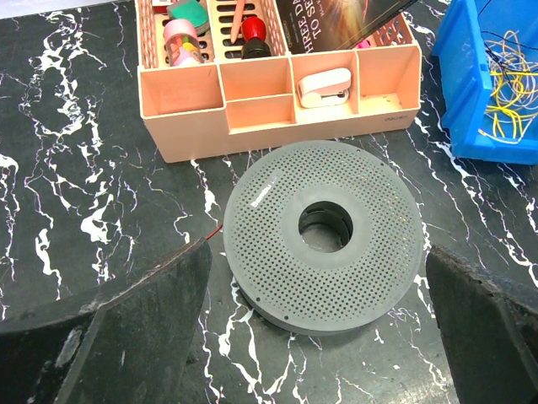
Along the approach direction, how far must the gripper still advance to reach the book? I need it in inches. ~14.6in
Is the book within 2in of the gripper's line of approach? No
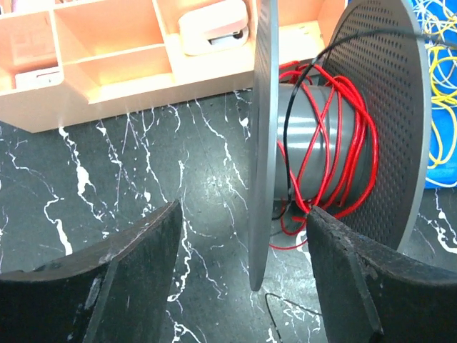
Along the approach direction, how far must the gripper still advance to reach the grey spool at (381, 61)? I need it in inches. ~3.2in
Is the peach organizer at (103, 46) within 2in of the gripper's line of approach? No
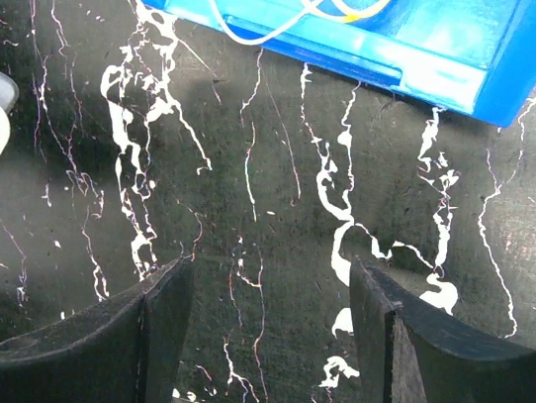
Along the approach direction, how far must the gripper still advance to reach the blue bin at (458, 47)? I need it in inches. ~3.6in
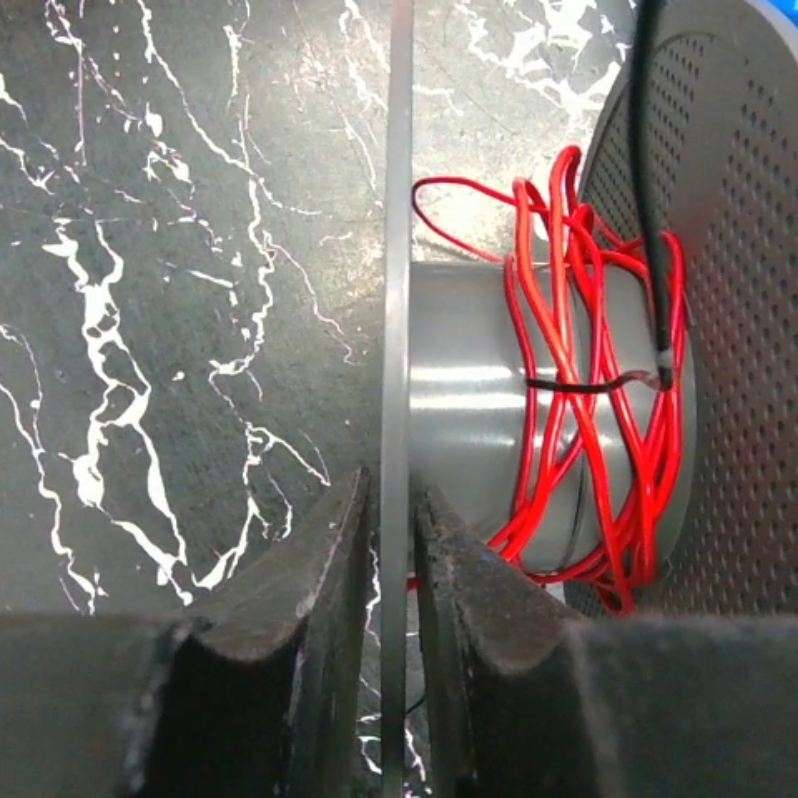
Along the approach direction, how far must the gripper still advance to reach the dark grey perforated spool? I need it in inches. ~0.9in
